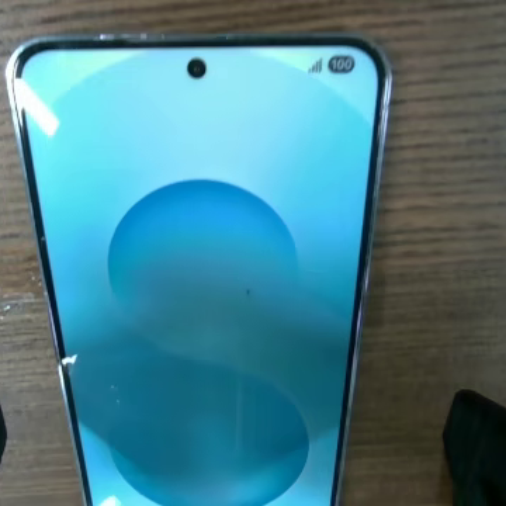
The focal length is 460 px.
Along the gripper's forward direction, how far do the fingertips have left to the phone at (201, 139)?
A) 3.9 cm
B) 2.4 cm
B)
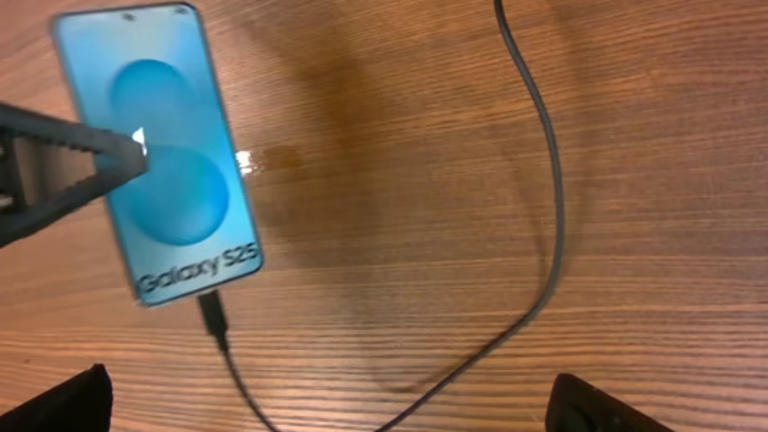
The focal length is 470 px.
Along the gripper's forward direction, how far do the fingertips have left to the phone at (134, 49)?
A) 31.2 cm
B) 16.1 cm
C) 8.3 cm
B)
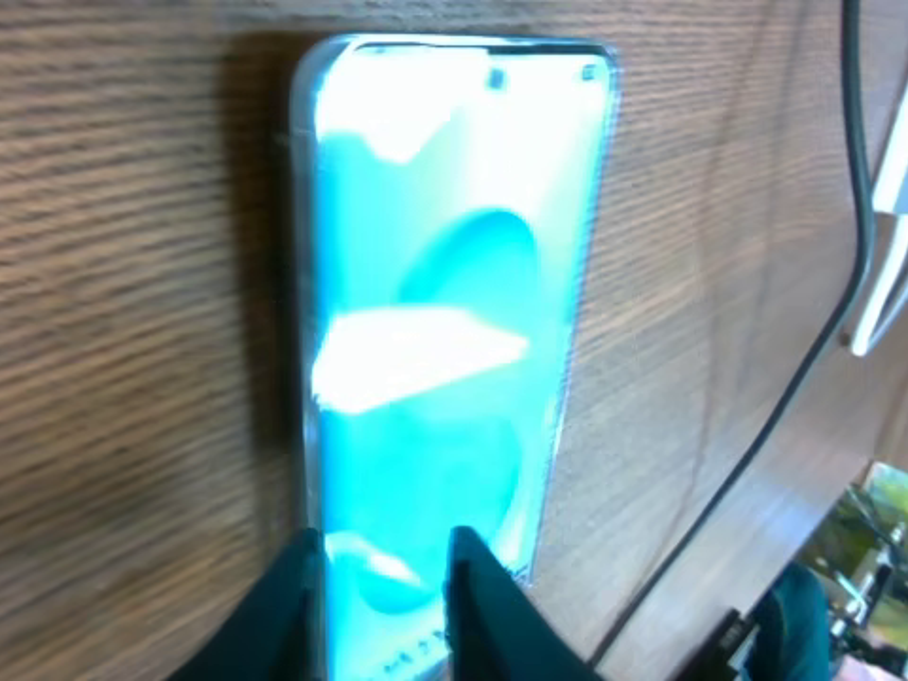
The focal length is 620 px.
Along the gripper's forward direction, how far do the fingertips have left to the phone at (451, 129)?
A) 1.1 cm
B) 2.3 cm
B)
